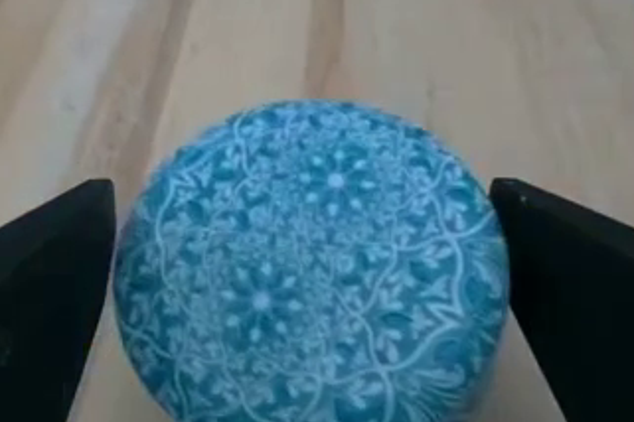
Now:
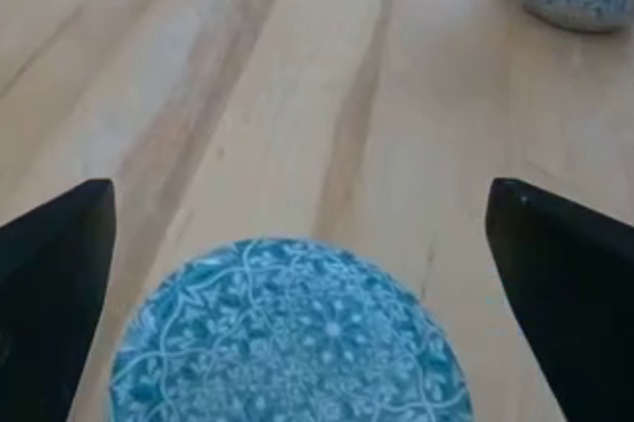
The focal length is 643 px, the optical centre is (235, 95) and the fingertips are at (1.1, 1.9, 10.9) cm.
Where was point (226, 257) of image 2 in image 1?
[216, 134]
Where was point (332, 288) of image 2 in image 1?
[331, 140]
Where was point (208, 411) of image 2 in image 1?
[212, 286]
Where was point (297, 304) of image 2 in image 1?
[294, 164]
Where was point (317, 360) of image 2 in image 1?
[323, 215]
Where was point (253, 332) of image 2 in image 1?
[251, 200]
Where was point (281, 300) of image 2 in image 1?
[278, 163]
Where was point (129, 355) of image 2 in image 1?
[127, 251]
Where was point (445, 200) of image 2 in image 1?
[440, 34]
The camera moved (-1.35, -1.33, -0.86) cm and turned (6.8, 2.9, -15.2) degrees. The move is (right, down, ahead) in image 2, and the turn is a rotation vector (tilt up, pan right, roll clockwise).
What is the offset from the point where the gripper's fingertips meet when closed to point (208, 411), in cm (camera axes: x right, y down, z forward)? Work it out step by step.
Same point in image 1: (212, 286)
Lens distortion: small
With the camera's turn undone = (212, 286) rotated by (-6.8, -2.9, 15.2) degrees = (116, 355)
Disparity in x = 116 - 208 = -92 px
Pixels from centre = 116 - 235 = -119 px
Depth = (focal length * move right - pixels from centre * move ahead) / disparity = (643 * (-1.35) - (-119) * (-0.86)) / (-92) = (-868.05 - 102.34) / (-92) = -970.39 / (-92) = 10.5 cm
Right of the camera = (x - centre x) * depth / focal length = (208 - 235) * 10.5 / 643 = -0.4 cm
Down from the camera = (y - centre y) * depth / focal length = (411 - 95) * 10.5 / 643 = 5.2 cm
Offset = (right, down, depth) - fingertips = (-0.4, 5.2, 10.5) - (1.1, 1.9, 10.9) = (-1.5, 3.3, -0.4) cm
Between the fingers? no
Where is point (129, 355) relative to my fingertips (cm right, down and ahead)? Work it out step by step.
Same point in image 1: (127, 251)
Lens distortion: small
With the camera's turn undone = (127, 251) rotated by (-6.8, -2.9, 15.2) degrees = (40, 296)
Disparity in x = 40 - 129 = -89 px
Pixels from centre = 40 - 235 = -195 px
Depth = (focal length * move right - pixels from centre * move ahead) / disparity = (643 * (-1.35) - (-195) * (-0.86)) / (-89) = (-868.05 - 167.7) / (-89) = -1035.75 / (-89) = 11.6 cm
Right of the camera = (x - centre x) * depth / focal length = (129 - 235) * 11.6 / 643 = -1.9 cm
Down from the camera = (y - centre y) * depth / focal length = (355 - 95) * 11.6 / 643 = 4.7 cm
Offset = (right, down, depth) - fingertips = (-1.9, 4.7, 11.6) - (1.1, 1.9, 10.9) = (-3.0, 2.8, 0.7) cm
Between the fingers? no
